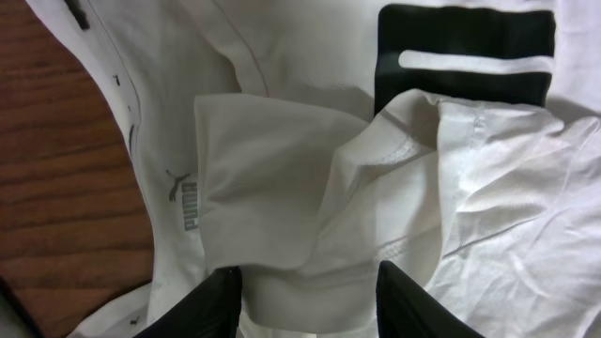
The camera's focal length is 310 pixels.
Measured only along the gripper's pointing direction, how far away from the fingertips is the fabric at [445, 187]?
=> Approx. 3.9 centimetres
What's the left-right and up-down distance between where the gripper is pointing and the fabric at [445, 187]?
=> Right: 6.0 centimetres; up: 1.0 centimetres
